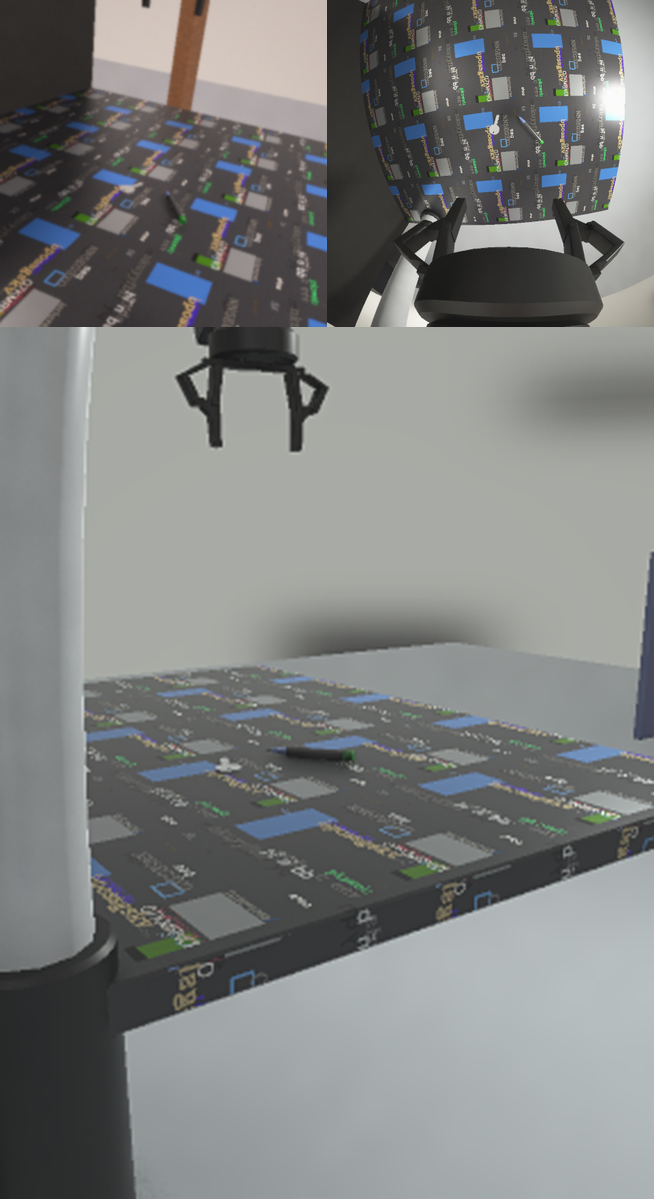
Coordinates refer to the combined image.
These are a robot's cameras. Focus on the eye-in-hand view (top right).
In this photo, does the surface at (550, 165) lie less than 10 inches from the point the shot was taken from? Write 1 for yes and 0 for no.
0
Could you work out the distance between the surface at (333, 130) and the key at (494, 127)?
around 18.1 inches
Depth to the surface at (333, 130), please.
around 11.6 inches
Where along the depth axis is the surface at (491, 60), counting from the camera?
around 13.0 inches
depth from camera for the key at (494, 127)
around 15.5 inches
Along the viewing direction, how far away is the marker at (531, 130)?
around 14.9 inches
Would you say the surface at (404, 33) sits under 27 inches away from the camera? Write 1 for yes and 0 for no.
1
